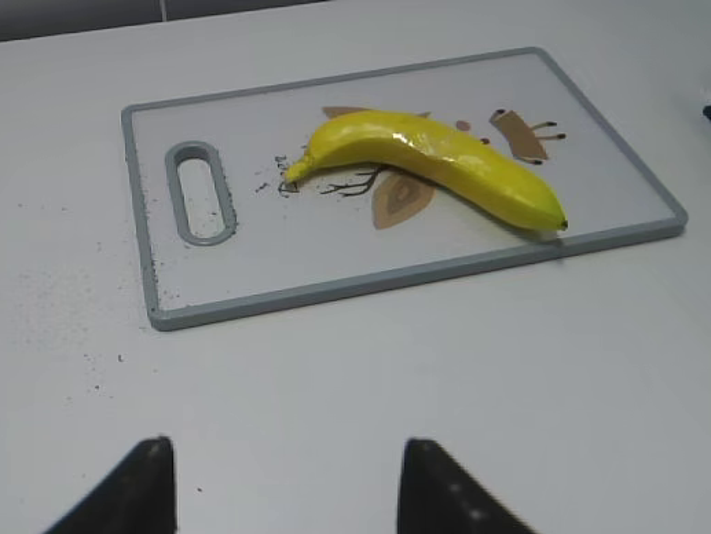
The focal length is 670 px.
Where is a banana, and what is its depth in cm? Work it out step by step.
Pixel: (438, 154)
Edge pixels: (310, 140), (554, 190)
Size in the image = √((554 - 310)² + (190 - 140)²) = 249 px
Actual size ≈ 16.0 cm
Depth = focal length × actual size / size in the image = 670 × 16.0 / 249 = 43.1 cm
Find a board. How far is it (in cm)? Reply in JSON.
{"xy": [244, 275], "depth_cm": 41.7}
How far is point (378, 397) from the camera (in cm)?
36.7
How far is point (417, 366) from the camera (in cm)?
37.9
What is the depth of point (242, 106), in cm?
52.7
